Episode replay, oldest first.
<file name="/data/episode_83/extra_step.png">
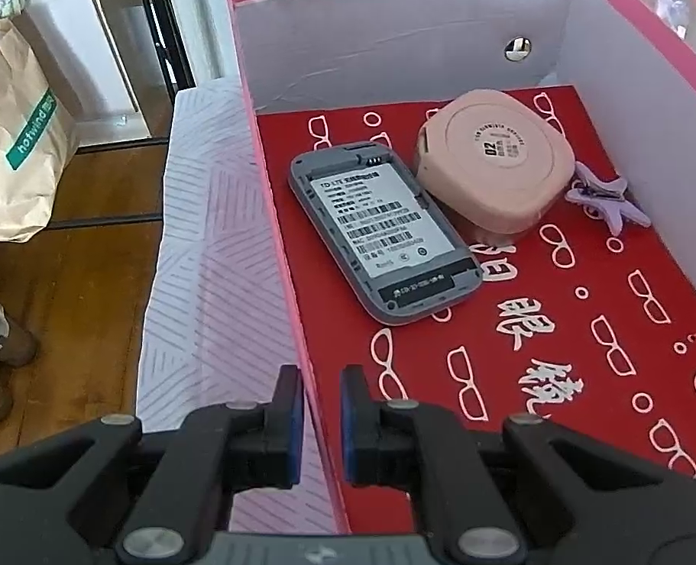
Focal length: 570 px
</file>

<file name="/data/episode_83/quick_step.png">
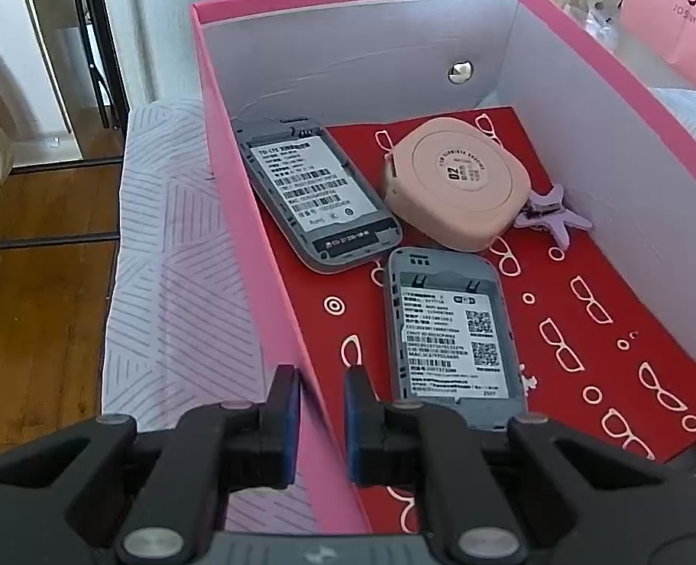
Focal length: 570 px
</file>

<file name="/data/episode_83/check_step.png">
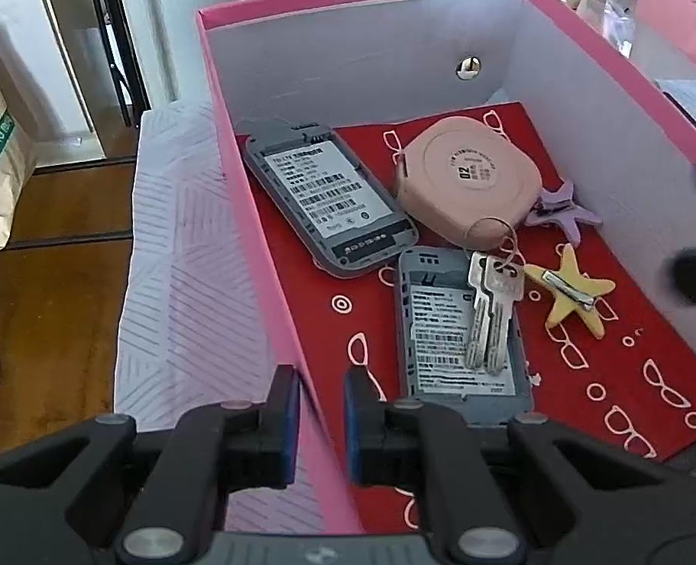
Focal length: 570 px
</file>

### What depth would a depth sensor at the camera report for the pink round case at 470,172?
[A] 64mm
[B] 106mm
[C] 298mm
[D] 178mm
[C] 298mm

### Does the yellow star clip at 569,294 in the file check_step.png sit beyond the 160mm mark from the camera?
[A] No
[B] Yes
[B] Yes

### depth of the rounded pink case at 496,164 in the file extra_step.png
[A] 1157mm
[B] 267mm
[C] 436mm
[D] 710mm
[B] 267mm

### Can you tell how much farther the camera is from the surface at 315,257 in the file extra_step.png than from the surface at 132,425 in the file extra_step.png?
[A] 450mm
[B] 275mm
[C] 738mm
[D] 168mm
[D] 168mm

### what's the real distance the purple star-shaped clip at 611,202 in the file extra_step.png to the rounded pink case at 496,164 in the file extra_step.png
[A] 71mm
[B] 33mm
[A] 71mm

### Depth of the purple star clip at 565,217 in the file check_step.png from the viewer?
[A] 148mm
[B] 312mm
[B] 312mm

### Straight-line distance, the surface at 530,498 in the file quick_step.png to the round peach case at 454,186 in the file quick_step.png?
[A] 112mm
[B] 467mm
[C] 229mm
[C] 229mm

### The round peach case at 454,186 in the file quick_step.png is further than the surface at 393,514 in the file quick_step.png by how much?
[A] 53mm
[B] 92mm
[B] 92mm

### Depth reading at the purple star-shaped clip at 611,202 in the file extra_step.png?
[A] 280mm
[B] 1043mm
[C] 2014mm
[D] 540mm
[A] 280mm

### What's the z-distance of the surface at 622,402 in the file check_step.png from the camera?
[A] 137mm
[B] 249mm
[B] 249mm

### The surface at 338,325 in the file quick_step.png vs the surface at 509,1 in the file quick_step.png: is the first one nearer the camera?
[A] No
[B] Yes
[B] Yes

